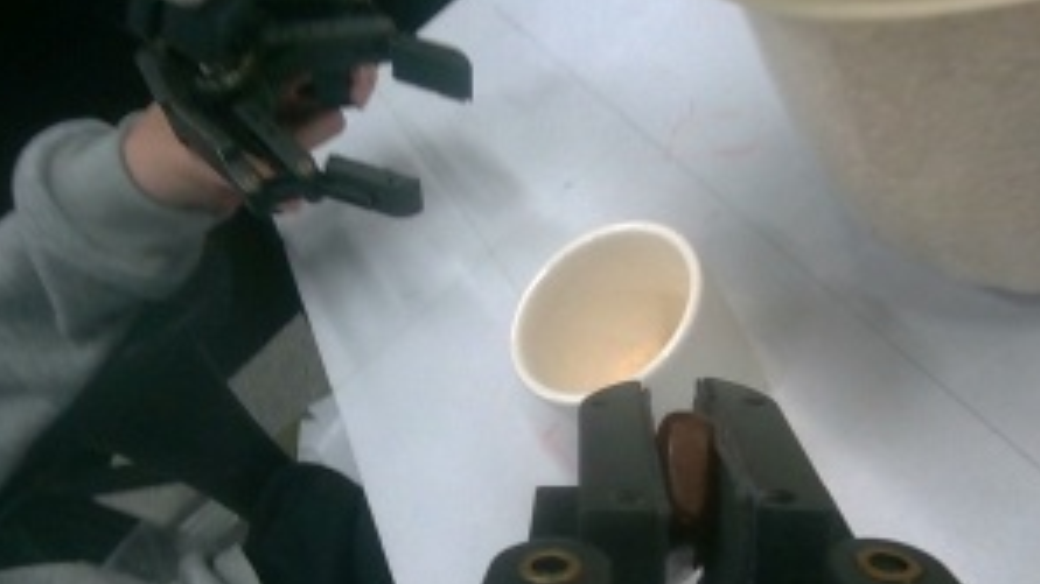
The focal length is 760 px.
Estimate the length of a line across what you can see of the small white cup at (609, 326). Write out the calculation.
Real span ≈ 6.4 cm
Opposite edges: (511, 351), (718, 299)
Span in the image = √((718 − 511)² + (351 − 299)²) = 213 px
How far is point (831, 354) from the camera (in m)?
0.257
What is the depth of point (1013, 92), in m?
0.152
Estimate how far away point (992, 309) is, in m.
0.236
